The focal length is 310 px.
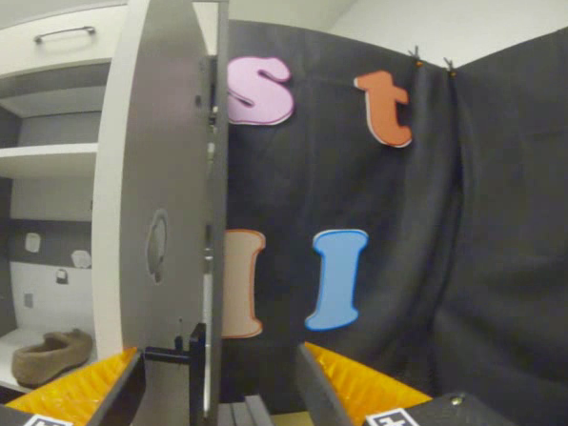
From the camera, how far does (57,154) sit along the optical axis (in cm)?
35.5

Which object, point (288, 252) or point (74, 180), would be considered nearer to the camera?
point (74, 180)

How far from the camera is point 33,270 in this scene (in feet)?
1.711

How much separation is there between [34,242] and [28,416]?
27.04 inches

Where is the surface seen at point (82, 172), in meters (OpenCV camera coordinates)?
(-0.385, -0.096, 0.497)

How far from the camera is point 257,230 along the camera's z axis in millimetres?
720

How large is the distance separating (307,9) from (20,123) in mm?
2649

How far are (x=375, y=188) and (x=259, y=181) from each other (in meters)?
0.313

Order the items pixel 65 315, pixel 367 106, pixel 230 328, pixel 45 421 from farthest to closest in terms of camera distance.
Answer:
pixel 367 106
pixel 230 328
pixel 65 315
pixel 45 421

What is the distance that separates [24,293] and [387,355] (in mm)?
1025

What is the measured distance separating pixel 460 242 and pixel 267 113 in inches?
27.40

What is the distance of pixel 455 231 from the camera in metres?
0.848

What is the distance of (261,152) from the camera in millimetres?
731

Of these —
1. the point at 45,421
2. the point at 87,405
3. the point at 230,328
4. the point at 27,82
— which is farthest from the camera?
the point at 230,328

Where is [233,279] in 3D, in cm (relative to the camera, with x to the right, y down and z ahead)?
(-11.7, 18.0, 70.3)

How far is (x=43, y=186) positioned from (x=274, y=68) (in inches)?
27.30

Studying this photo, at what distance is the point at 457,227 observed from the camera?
2.777 ft

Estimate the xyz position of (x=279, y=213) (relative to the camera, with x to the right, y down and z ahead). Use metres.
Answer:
(-0.010, 0.003, 0.734)

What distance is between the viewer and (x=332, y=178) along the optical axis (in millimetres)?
765

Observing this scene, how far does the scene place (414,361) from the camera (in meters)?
0.844

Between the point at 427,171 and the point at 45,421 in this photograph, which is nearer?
the point at 45,421

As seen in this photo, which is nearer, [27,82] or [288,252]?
[27,82]

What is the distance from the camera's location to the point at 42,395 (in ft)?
0.219
